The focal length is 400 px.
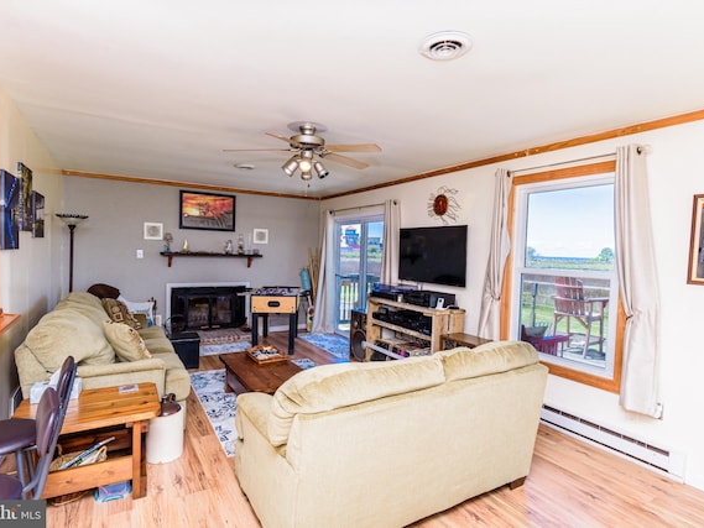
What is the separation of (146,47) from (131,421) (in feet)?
6.34

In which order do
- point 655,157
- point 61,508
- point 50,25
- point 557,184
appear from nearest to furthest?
point 50,25 < point 61,508 < point 655,157 < point 557,184

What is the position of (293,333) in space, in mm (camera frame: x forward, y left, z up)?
(5434, 782, -933)

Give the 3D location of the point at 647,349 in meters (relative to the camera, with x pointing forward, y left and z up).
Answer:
(2.75, -2.03, -0.59)

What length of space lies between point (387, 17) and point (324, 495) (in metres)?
2.03

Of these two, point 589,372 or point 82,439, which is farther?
point 589,372

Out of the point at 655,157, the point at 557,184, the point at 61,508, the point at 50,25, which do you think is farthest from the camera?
the point at 557,184

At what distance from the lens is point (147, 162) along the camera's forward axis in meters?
4.73

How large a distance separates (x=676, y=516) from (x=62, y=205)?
6918 mm

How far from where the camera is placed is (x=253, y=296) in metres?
5.34

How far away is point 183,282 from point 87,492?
423cm

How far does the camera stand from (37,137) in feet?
12.1

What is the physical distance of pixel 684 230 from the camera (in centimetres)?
265

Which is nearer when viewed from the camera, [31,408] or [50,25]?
[50,25]

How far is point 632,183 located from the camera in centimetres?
280

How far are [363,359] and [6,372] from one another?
11.4 ft

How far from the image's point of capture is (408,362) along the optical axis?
203 cm

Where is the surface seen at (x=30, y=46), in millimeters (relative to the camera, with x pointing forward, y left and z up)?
(2005, 1585, 1073)

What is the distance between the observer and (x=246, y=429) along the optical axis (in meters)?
2.16

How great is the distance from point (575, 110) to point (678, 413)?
2129 mm

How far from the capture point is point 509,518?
7.25 ft

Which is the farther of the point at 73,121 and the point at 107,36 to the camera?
the point at 73,121

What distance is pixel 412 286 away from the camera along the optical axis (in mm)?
5035
